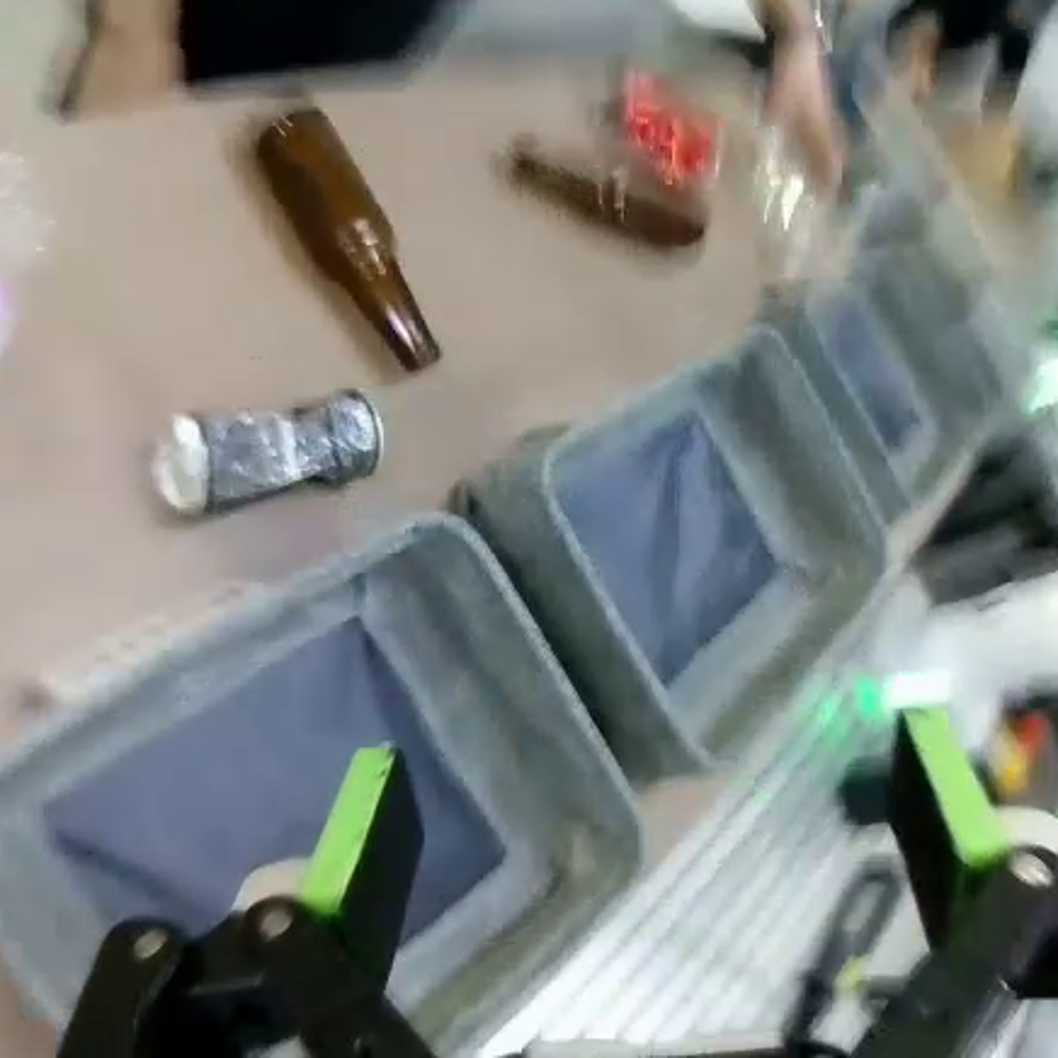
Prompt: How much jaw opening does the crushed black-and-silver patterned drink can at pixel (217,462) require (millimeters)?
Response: around 42 millimeters

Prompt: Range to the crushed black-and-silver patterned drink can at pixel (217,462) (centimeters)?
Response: around 40.3 centimeters

